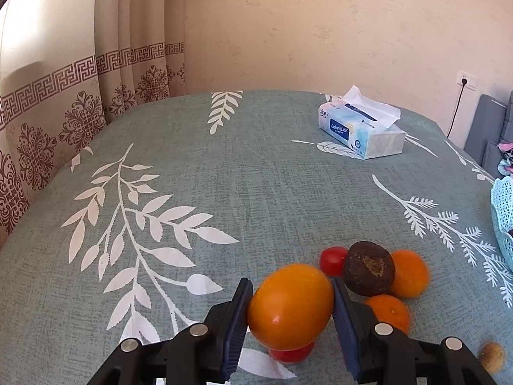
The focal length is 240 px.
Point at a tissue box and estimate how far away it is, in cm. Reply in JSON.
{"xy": [351, 126], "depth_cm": 32.8}
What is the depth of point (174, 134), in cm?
34.7
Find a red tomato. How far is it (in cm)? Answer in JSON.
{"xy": [331, 260], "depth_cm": 18.1}
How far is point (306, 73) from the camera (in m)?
0.959
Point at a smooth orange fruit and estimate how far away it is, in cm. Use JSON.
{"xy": [290, 309], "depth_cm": 9.6}
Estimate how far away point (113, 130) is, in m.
0.348
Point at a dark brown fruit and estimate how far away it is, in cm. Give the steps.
Pixel: (368, 267)
Endpoints: (361, 295), (377, 244)
Apparent size = sqrt((377 - 361)^2 + (295 - 244)^2) = 53 px
Actual size ≈ 3.8 cm
Depth = focal length * actual size / apparent size = 240 * 3.8 / 53 = 17.2 cm
